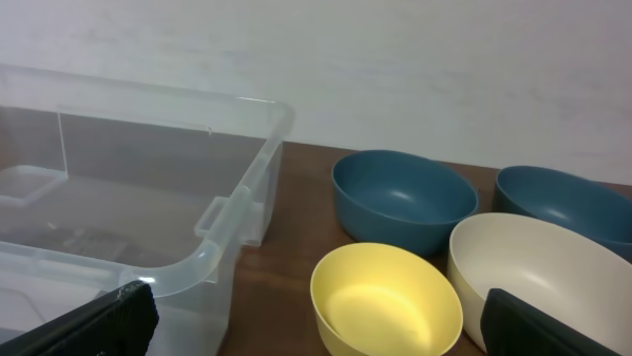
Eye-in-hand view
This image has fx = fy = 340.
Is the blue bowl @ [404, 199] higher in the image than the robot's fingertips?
Yes.
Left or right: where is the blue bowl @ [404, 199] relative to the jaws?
right
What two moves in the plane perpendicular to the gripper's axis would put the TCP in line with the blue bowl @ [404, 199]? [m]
The gripper should go 0.124 metres right and 0.139 metres down.
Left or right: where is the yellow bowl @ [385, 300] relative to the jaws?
right
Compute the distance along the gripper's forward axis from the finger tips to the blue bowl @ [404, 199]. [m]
Around 0.356 metres forward.
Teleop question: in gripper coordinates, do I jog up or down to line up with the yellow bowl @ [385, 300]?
Move the gripper down.
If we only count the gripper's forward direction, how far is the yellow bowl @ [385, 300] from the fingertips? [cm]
17.3 centimetres ahead.
